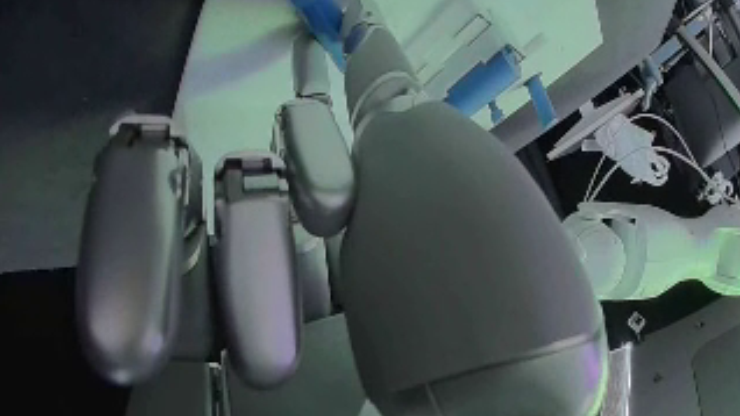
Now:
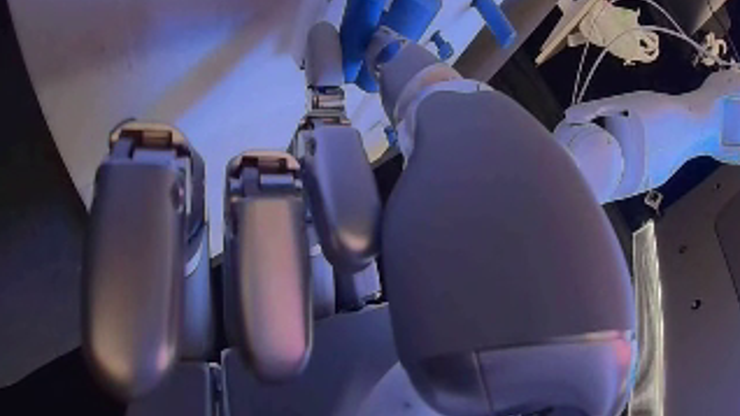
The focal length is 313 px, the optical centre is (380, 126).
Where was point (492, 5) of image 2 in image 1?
[541, 90]
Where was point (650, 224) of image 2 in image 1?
[628, 346]
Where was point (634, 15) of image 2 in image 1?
[649, 136]
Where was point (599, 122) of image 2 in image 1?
[607, 222]
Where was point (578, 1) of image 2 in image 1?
[598, 109]
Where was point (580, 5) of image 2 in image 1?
[599, 114]
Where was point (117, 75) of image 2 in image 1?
[257, 26]
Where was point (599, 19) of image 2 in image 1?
[615, 132]
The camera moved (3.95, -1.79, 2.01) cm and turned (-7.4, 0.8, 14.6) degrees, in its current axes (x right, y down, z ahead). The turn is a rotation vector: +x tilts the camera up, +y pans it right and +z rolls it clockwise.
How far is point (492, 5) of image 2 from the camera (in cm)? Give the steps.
Same point in image 1: (541, 90)
Lens distortion: too large to triangulate
Depth by eye ≈ 25.0 cm
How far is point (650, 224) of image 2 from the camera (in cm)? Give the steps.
Same point in image 1: (628, 346)
Lens distortion: too large to triangulate
Depth by eye ≈ 245.9 cm
